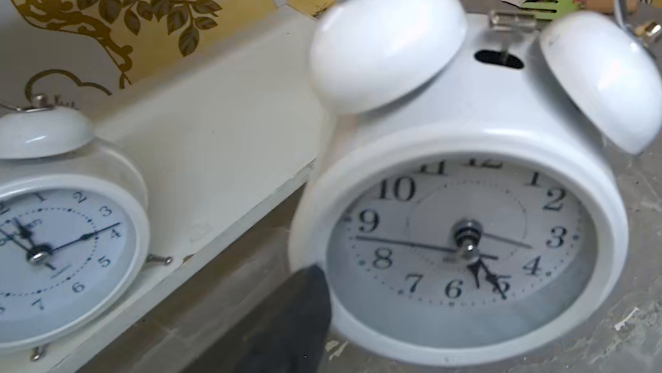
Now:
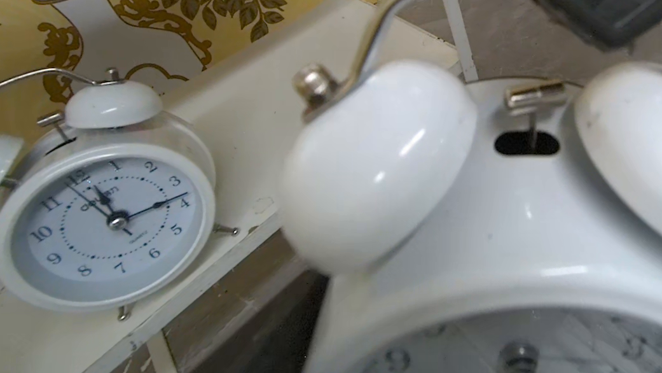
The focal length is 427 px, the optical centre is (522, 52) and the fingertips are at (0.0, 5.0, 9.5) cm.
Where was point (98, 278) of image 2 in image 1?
[13, 317]
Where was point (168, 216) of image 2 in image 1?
[96, 247]
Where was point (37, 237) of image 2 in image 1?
out of view
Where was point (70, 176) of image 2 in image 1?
out of view
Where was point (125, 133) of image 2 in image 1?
[52, 162]
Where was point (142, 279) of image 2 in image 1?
[63, 315]
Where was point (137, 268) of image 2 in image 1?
[57, 305]
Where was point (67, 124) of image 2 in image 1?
out of view
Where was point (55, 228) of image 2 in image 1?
out of view
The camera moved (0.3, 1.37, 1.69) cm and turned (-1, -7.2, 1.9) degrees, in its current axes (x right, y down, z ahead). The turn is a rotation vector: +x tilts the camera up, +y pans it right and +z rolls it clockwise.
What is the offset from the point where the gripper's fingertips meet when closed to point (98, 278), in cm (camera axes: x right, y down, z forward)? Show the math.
In image 1: (13, 317)
Lens distortion: small
Without the rotation = (13, 317) rotated by (1, 7.2, -1.9) degrees = (138, 289)
Shift in x = 138 − 98 = 40 px
Pixels from centre = 138 − 522 = -384 px
Depth = (focal length × move right − pixels from centre × move ahead) / shift = (427 × 0.3 − (-384) × 1.69) / 40 = (128.1 − (-648.96)) / 40 = 777.06 / 40 = 19.4 cm
Right of the camera ≈ -19.4 cm
Down from the camera ≈ 9.6 cm
From the fingertips = (right, down, depth) − fingertips = (-19.4, 9.6, 19.4) − (0.0, 5.0, 9.5) = (-19.4, 4.6, 9.9) cm
Is that point where the fingertips would close? no
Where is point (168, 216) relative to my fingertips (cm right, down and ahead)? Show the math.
In image 1: (96, 247)
Lens distortion: small
Without the rotation = (96, 247) rotated by (1, 7.2, -1.9) degrees = (200, 230)
Shift in x = 200 − 168 = 32 px
Pixels from centre = 200 − 522 = -322 px
Depth = (focal length × move right − pixels from centre × move ahead) / shift = (427 × 0.3 − (-322) × 1.69) / 32 = (128.1 − (-544.18)) / 32 = 672.28 / 32 = 21.0 cm
Right of the camera ≈ -17.5 cm
Down from the camera ≈ 7.5 cm
From the fingertips = (right, down, depth) − fingertips = (-17.5, 7.5, 21.0) − (0.0, 5.0, 9.5) = (-17.5, 2.5, 11.5) cm
Is that point where the fingertips would close? no
